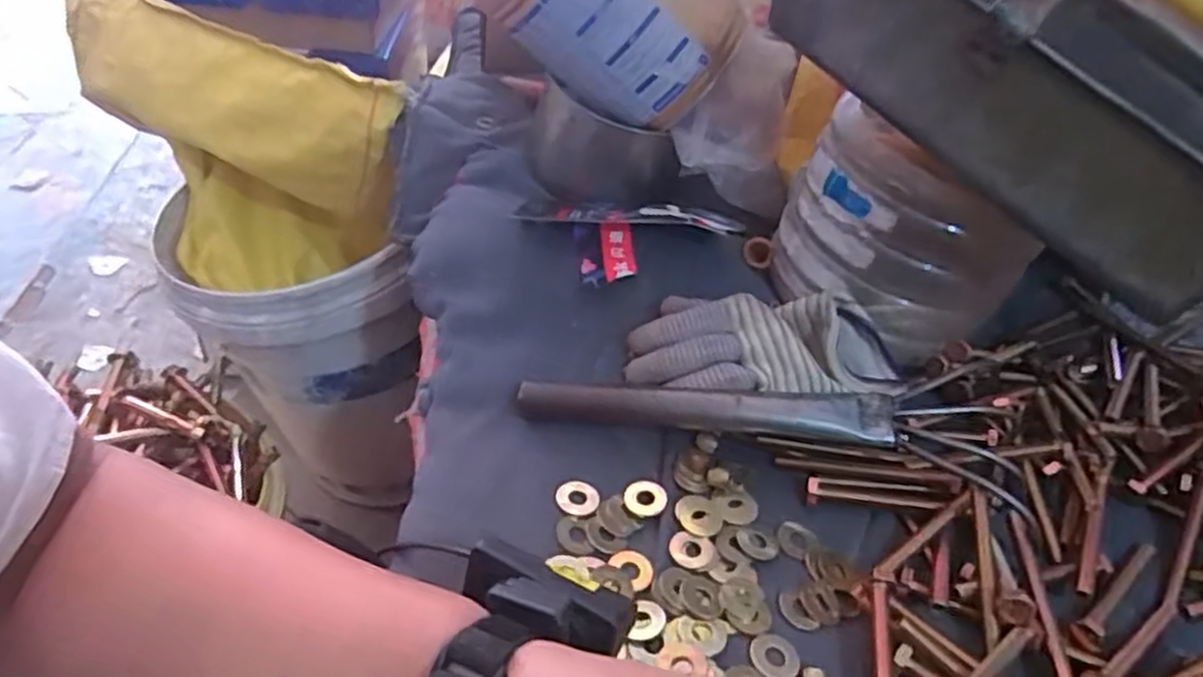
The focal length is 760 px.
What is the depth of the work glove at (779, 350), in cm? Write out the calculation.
Edge pixels: (624, 371), (896, 374)
True span ≈ 17.6 cm
Span in the image = √((896 - 624)² + (374 - 371)²) = 272 px
Depth = focal length · true span / span in the image = 760 · 17.6 / 272 = 49.2 cm
